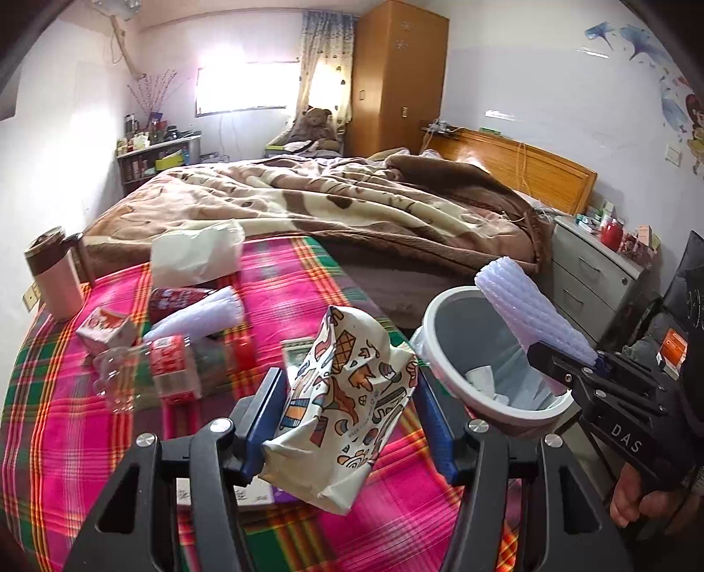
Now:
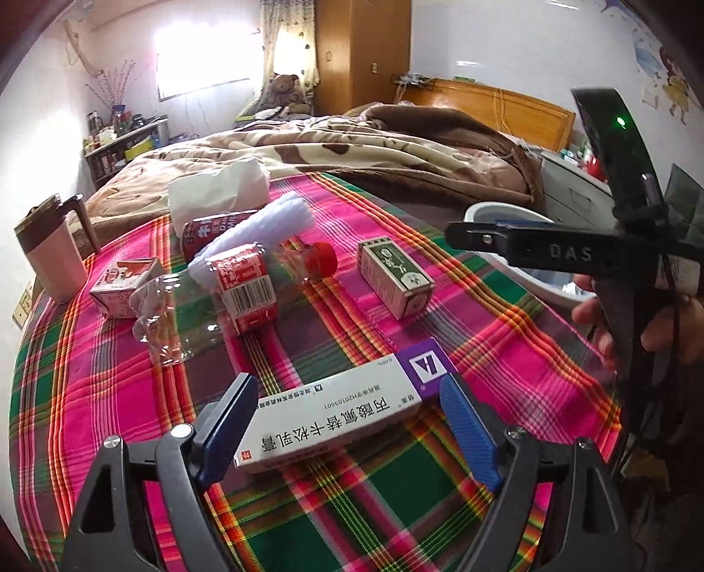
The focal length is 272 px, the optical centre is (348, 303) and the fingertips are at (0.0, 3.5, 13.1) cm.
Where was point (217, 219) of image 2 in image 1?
[175, 294]
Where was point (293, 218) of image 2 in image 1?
[220, 318]
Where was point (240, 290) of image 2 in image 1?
[165, 377]
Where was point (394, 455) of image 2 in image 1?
[255, 530]
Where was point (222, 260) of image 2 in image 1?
[156, 349]
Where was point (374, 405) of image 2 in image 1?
[236, 494]
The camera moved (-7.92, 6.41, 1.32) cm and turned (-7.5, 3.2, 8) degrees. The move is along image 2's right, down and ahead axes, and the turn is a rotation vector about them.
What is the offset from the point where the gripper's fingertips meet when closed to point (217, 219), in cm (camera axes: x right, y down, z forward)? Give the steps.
Same point in image 1: (175, 294)
Lens distortion: too large to triangulate
Depth: about 22.4 cm
Right of the camera: about -12.2 cm
Down from the camera: about -7.9 cm
From the fingertips = (right, down, depth) - fingertips = (-12.2, -7.9, 22.4) - (0.0, 3.5, 13.1) = (-12.2, -11.4, 9.3) cm
Would closing now pinch that exact spot? no
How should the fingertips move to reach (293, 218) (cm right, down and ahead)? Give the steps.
Same point in image 1: (220, 318)
Lens distortion: too large to triangulate
Depth: about 19.2 cm
Right of the camera: about -4.1 cm
Down from the camera: about -6.3 cm
From the fingertips = (right, down, depth) - fingertips = (-4.1, -6.3, 19.2) - (0.0, 3.5, 13.1) = (-4.1, -9.8, 6.1) cm
Would closing now pinch that exact spot? no
